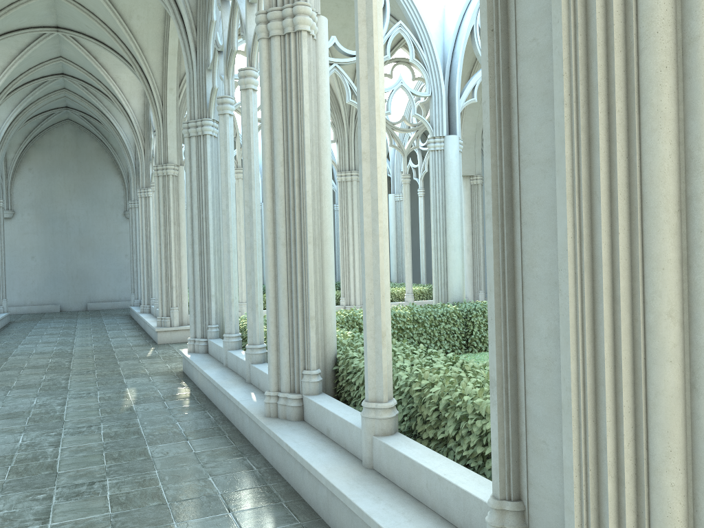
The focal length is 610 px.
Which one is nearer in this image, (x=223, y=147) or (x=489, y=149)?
(x=489, y=149)

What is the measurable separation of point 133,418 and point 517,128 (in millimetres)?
6154

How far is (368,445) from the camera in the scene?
4.13m

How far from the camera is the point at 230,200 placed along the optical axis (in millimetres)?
8354

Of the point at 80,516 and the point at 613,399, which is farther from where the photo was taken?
the point at 80,516

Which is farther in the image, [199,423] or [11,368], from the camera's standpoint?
[11,368]

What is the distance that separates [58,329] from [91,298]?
790 centimetres

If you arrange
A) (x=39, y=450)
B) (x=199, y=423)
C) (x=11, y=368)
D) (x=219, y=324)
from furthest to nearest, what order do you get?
(x=11, y=368), (x=219, y=324), (x=199, y=423), (x=39, y=450)

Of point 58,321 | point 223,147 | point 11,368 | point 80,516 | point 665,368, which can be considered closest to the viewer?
point 665,368

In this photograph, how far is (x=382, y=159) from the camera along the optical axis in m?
4.19

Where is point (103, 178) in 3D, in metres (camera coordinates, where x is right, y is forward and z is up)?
(-10.31, 25.30, 3.55)

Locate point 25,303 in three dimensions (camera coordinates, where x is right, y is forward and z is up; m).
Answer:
(-12.94, 24.13, -1.56)

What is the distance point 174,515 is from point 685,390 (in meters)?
3.59

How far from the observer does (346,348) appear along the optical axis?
20.1 feet

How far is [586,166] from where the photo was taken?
204cm

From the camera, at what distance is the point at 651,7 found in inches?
77.2

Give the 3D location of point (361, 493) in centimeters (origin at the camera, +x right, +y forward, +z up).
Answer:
(6, 369, -139)

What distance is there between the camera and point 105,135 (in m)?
24.4

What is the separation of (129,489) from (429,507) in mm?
2637

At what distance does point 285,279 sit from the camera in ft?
18.1

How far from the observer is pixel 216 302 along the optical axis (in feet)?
32.0

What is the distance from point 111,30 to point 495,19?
43.9 ft

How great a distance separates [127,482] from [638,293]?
4.42 m
